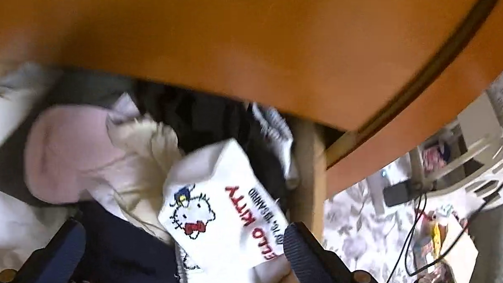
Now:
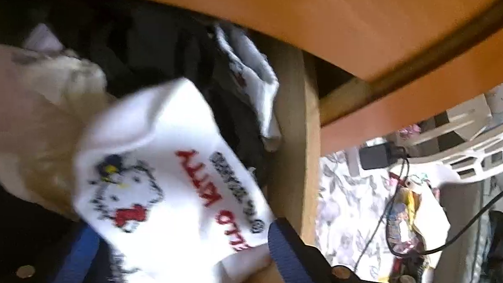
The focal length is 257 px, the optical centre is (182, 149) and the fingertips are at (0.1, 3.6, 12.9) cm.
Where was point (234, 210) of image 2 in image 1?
[264, 228]
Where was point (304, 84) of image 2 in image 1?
[314, 138]
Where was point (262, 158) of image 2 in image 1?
[284, 193]
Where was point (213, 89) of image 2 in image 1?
[249, 145]
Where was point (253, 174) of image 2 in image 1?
[278, 203]
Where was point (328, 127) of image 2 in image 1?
[332, 168]
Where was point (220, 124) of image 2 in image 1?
[254, 169]
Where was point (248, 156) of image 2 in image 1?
[274, 192]
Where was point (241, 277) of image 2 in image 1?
out of view
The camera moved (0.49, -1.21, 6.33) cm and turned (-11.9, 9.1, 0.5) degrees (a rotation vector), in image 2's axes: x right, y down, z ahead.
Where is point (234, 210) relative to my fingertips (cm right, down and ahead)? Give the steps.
In image 1: (264, 228)
Lens distortion: too large to triangulate
Depth by eye ≈ 13.0 cm
Right of the camera ≈ 2.8 cm
Down from the camera ≈ 3.2 cm
From the fingertips = (right, down, depth) − fingertips = (2.8, 3.2, 13.0) − (0.1, 3.6, 12.9) = (2.7, -0.4, 0.1) cm
If I closed now, would that point be between the fingertips? maybe
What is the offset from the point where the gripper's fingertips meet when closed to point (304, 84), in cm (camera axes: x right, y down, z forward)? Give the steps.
In image 1: (314, 138)
Lens distortion: too large to triangulate
Depth by eye ≈ 13.5 cm
Right of the camera ≈ 7.2 cm
Down from the camera ≈ -3.8 cm
From the fingertips = (right, down, depth) − fingertips = (7.2, -3.8, 13.5) − (0.1, 3.6, 12.9) = (7.1, -7.4, 0.6) cm
If I closed now, would that point be between the fingertips? no
